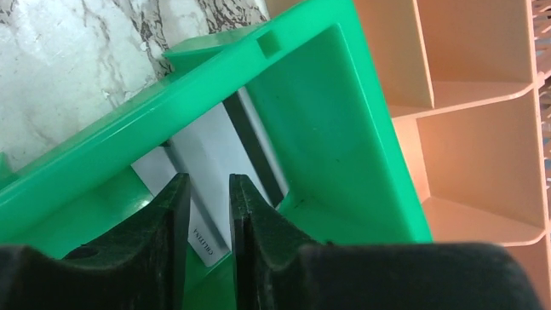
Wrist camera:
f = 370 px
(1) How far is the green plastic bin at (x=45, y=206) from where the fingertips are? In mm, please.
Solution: 74
